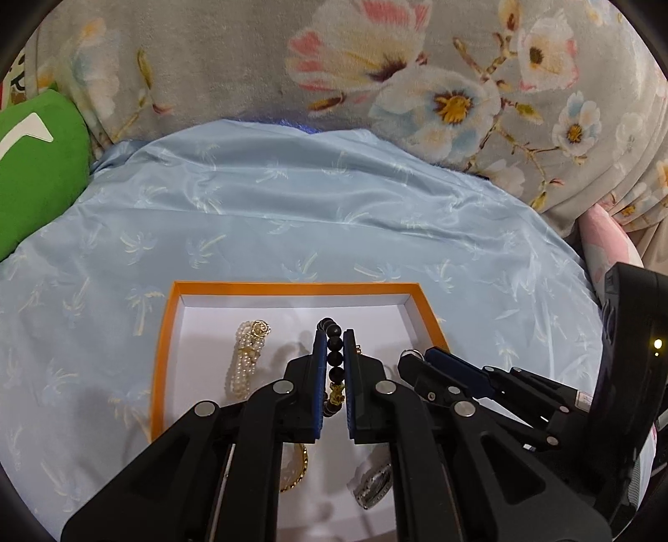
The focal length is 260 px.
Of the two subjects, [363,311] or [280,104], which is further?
[280,104]

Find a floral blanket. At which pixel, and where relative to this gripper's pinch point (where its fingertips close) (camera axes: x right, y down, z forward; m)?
(376, 63), offset (0.057, -0.319, 0.131)

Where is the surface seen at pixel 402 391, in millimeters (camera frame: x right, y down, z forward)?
(22, 40, 76)

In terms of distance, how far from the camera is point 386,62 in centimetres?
26.0

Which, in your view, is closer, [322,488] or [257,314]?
[322,488]

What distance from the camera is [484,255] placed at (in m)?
0.33

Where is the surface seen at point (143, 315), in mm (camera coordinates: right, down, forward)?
(-159, 38, 168)

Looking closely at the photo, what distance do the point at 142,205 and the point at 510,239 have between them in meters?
0.53

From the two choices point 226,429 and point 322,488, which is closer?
point 226,429

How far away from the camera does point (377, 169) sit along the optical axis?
315 mm

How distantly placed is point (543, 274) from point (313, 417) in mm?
486

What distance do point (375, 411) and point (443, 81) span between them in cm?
41.1

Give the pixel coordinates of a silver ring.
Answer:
(411, 353)

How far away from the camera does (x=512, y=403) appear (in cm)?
10.8

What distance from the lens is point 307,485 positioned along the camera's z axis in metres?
0.12

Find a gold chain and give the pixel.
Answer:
[297,471]

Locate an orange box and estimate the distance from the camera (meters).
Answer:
(292,289), 0.195 meters

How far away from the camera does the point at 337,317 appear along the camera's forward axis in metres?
0.21

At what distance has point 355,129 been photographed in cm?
33.2

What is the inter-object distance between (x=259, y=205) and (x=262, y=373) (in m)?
0.20

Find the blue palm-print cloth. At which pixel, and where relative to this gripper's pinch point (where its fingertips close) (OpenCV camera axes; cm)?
[292, 200], offset (-5.0, -11.9, 16.7)

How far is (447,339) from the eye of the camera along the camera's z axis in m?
0.22

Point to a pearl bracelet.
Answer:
(249, 359)
